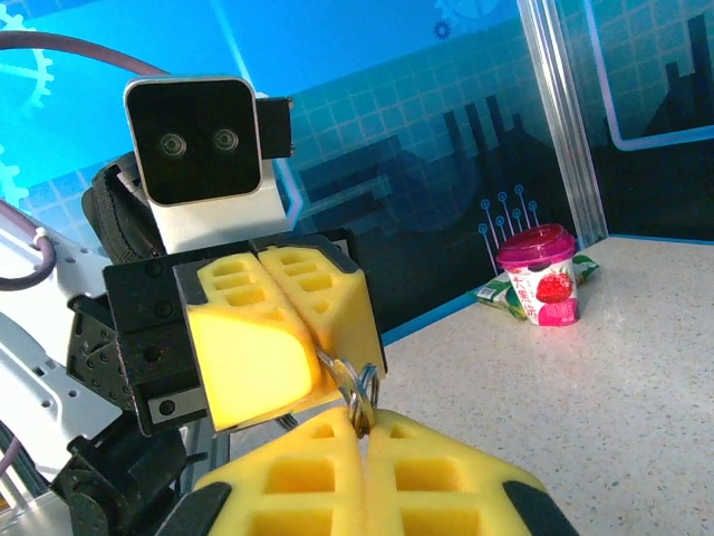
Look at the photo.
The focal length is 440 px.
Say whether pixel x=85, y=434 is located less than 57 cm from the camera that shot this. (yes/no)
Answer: yes
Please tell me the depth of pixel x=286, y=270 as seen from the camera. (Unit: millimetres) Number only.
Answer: 136
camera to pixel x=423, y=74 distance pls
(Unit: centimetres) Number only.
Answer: 71.2
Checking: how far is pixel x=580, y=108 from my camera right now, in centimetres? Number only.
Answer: 76.2
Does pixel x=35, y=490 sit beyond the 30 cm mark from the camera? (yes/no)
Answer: yes
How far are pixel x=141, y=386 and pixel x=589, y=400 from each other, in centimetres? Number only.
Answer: 39.0
